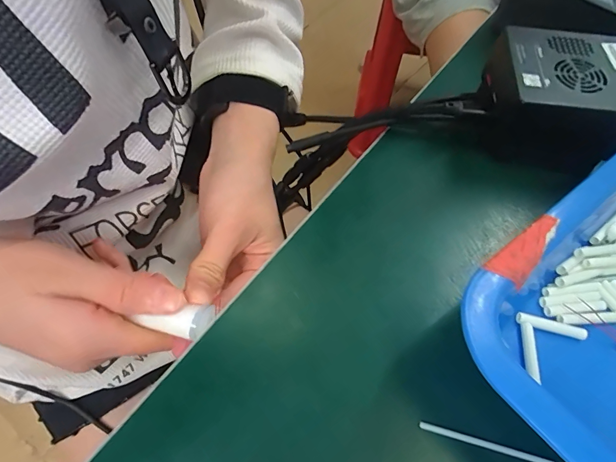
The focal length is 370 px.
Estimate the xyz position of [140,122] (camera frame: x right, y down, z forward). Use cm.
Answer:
(-8.7, -5.6, 20.7)

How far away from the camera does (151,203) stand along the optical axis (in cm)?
25.5

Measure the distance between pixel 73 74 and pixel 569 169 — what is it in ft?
0.90

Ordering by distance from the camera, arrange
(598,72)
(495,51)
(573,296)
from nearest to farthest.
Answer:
1. (573,296)
2. (598,72)
3. (495,51)

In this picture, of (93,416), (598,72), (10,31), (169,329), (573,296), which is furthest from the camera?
(93,416)

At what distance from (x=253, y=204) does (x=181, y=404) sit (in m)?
0.12

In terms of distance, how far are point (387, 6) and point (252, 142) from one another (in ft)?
2.85

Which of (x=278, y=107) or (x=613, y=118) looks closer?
(x=613, y=118)

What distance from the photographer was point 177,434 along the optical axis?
0.16 m

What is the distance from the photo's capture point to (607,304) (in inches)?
6.55

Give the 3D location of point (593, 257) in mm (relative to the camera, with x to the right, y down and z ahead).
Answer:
(145, 14, 178)

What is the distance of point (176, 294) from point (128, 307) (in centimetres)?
2.2

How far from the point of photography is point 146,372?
0.37 metres

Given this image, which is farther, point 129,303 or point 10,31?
point 129,303

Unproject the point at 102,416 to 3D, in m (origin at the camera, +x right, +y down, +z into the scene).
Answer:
(-0.196, 0.178, 0.355)

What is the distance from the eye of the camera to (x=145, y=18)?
16.3 centimetres

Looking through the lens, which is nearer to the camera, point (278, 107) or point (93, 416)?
point (278, 107)

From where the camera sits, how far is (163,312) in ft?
0.62

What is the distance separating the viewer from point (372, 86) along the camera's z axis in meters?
1.08

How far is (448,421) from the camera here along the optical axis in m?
0.16

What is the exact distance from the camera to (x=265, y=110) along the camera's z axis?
0.26 metres

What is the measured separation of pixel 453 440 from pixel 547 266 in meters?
0.10

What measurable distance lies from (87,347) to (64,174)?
0.272ft
